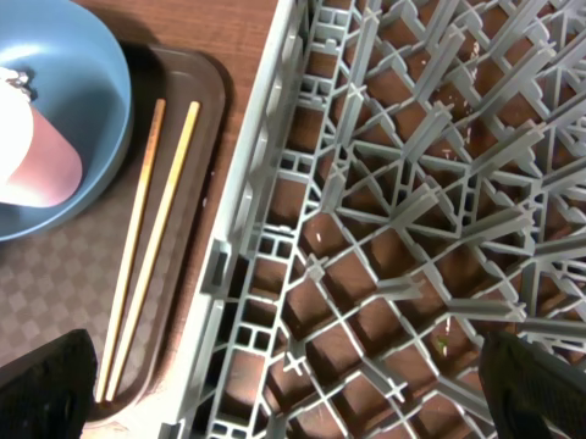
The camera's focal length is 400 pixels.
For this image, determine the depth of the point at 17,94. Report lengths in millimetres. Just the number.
240

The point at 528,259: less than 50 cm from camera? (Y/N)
Y

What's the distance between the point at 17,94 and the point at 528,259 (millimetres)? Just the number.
361

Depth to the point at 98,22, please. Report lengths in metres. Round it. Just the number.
0.29

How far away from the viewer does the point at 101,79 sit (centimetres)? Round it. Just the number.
33

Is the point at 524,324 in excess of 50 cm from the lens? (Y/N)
N

